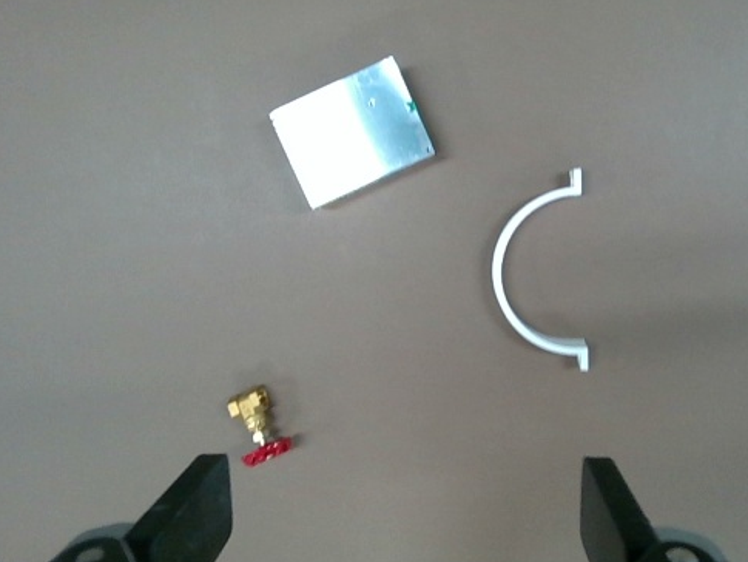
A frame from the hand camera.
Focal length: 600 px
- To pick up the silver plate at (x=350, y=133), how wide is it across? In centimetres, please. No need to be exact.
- Around 13 cm
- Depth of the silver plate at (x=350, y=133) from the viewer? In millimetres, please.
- Around 565 mm
